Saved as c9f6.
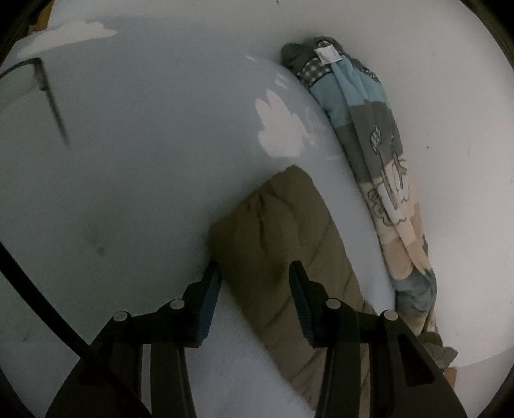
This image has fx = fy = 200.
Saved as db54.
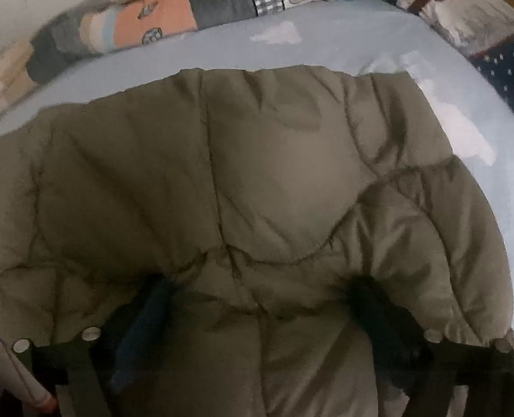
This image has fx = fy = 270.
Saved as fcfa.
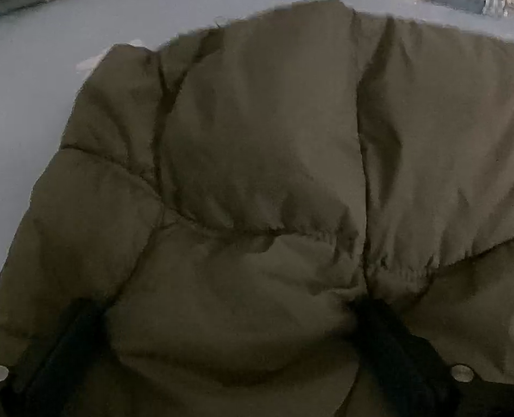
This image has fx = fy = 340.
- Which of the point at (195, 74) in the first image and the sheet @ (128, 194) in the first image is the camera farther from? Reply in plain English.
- It would be the point at (195, 74) in the first image.
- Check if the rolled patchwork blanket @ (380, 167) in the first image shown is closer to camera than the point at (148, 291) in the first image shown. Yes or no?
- No
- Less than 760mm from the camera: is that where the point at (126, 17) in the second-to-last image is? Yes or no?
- Yes
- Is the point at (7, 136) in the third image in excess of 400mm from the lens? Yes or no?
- No
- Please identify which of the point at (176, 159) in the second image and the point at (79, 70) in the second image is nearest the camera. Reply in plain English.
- The point at (176, 159) in the second image is nearer the lens.
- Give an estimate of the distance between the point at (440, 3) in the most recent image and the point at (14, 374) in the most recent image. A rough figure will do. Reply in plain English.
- Estimated: 654mm.
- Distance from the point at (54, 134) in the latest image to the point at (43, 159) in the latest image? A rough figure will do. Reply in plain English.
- I get 29mm.
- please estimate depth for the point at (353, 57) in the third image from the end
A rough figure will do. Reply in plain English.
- The depth is 390mm.
